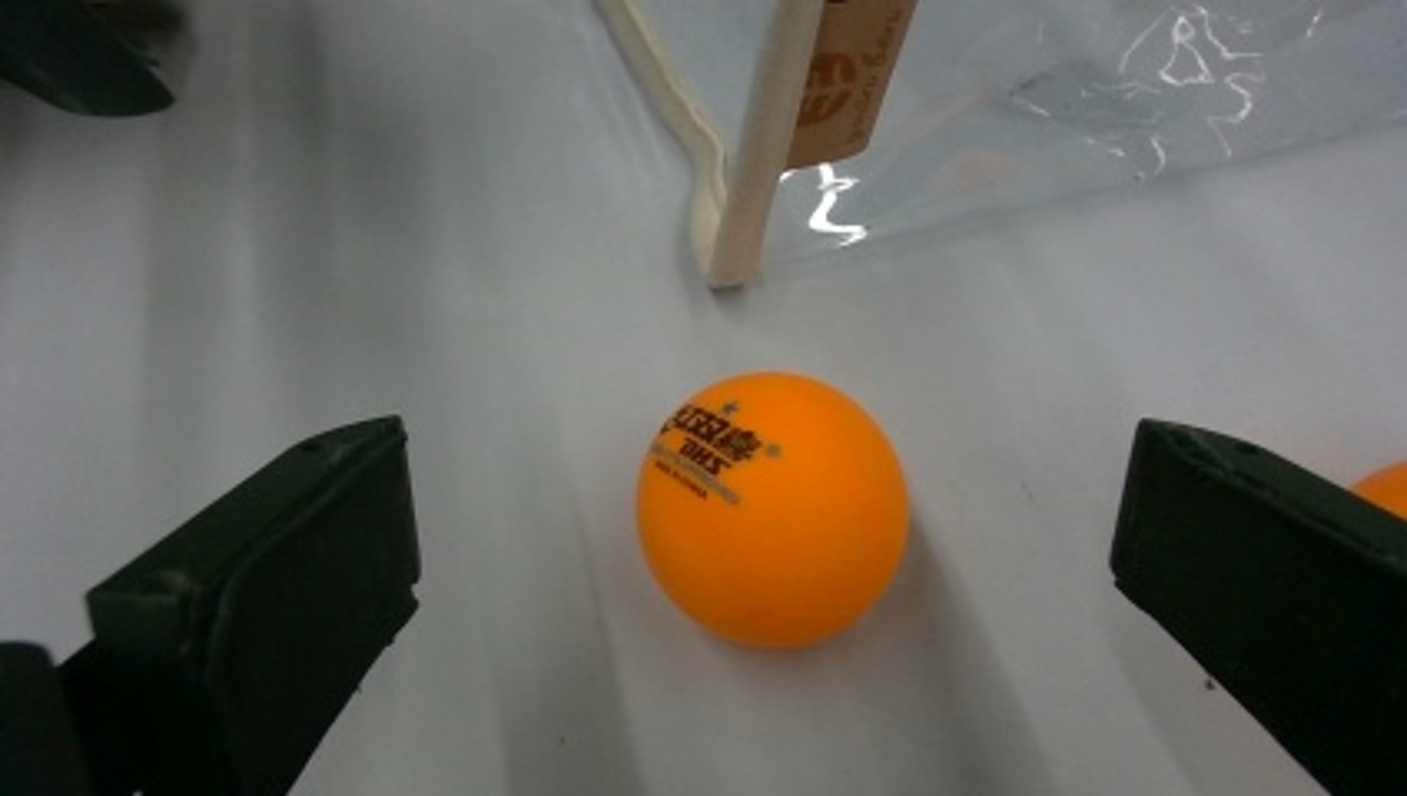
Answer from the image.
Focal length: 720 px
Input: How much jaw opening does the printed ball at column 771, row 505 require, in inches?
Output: 1.4
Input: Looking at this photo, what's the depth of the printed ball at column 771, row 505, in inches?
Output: 3.5
